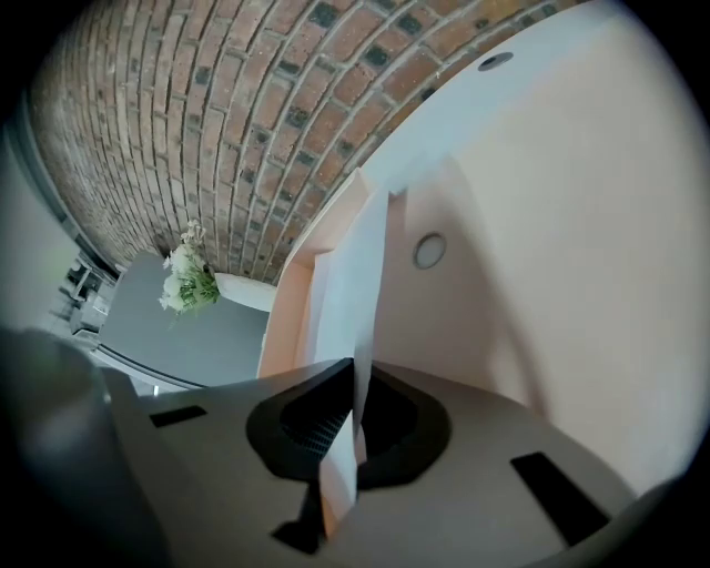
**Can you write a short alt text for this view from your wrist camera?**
A gripper closes around a thin pale edge beside a peach-coloured object, with a brick wall behind.

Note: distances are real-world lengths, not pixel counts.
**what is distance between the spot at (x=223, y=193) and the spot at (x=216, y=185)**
Around 3.0 cm

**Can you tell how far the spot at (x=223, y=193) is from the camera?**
Around 38.1 cm

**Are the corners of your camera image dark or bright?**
Dark

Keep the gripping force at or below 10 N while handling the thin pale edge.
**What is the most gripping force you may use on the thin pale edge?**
You may use at most 10 N of gripping force.

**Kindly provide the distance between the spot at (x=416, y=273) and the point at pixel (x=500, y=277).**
Around 5.7 cm

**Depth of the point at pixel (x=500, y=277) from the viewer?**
Around 6.9 cm

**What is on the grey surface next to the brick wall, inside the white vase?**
Flowers

